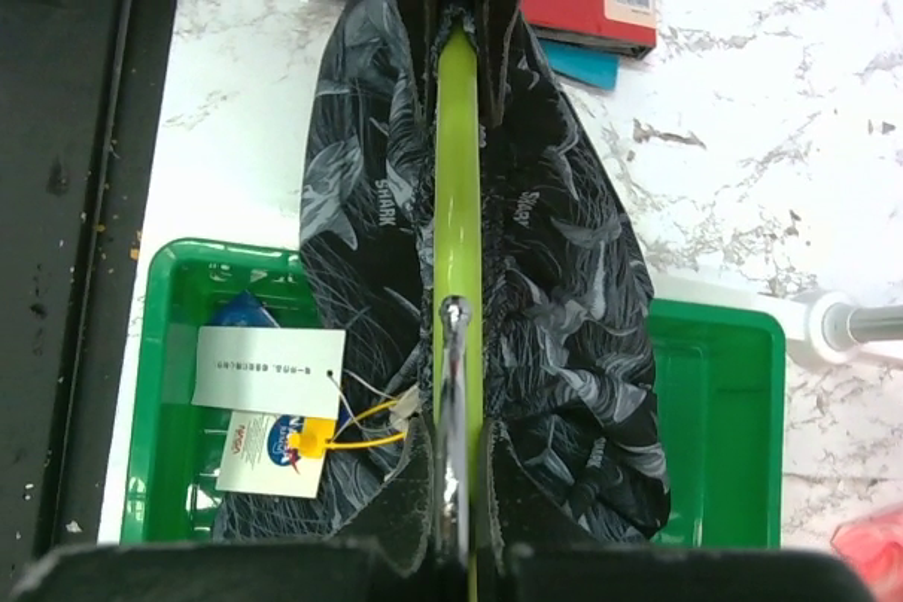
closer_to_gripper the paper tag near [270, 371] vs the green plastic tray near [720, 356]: the paper tag
